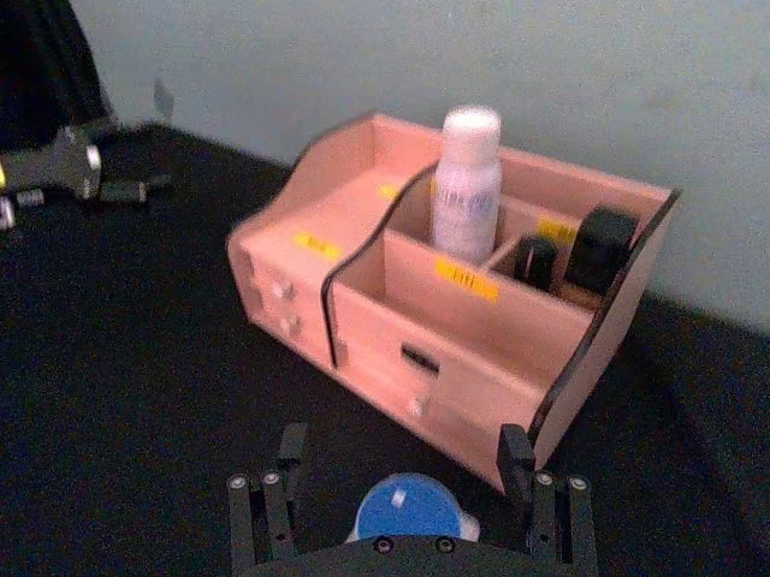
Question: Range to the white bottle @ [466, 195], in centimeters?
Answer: 30.1 cm

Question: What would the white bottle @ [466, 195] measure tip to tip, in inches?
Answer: 3.9 in

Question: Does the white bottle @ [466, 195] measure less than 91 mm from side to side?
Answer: Yes

